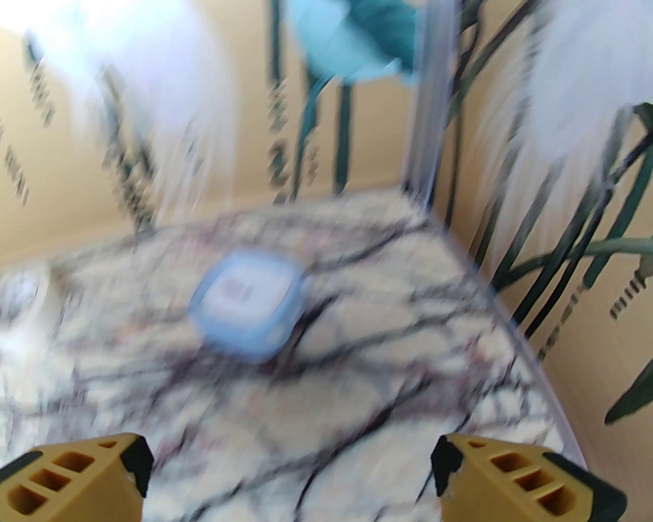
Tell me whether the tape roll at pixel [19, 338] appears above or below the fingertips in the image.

above

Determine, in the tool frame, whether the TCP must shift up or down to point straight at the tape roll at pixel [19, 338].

down

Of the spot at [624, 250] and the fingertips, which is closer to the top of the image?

the spot at [624, 250]

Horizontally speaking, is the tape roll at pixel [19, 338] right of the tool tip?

no

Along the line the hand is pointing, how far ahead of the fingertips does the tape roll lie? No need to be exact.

approximately 139 mm

